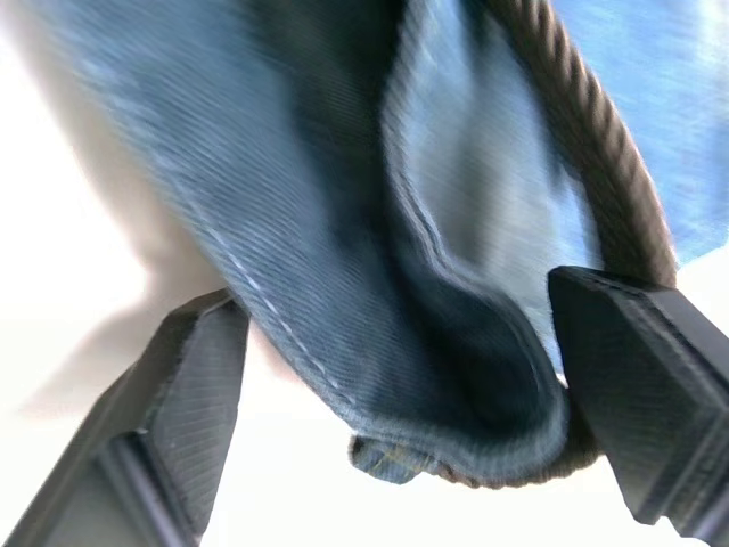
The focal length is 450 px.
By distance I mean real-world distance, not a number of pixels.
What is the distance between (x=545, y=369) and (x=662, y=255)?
0.032 meters

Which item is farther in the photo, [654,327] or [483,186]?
[483,186]

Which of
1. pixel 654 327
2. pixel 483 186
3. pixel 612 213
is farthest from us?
pixel 483 186

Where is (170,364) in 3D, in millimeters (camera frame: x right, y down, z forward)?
(-29, 14, 66)

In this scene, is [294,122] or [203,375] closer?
[203,375]

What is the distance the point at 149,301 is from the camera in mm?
92

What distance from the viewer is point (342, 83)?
0.326ft

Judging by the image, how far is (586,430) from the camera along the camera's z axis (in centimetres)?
8.8

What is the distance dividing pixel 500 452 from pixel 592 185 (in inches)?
2.29

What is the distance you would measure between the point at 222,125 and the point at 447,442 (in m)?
0.075

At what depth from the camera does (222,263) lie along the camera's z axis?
7.9 cm

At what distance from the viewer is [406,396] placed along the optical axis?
0.305ft

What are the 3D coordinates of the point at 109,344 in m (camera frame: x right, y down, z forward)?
(-0.051, 0.015, 0.089)

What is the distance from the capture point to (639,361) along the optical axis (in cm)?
6.7

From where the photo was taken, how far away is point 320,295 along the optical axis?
88 millimetres

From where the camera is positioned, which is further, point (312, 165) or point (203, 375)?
point (312, 165)

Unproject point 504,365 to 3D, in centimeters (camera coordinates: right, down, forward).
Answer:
(3.0, 2.0, 9.4)

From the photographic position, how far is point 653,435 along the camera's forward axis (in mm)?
66

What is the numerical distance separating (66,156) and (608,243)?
0.107m

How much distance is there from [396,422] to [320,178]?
0.053 metres

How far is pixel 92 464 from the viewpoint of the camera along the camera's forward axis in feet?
0.184

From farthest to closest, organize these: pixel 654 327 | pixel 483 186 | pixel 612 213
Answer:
pixel 483 186 > pixel 612 213 > pixel 654 327
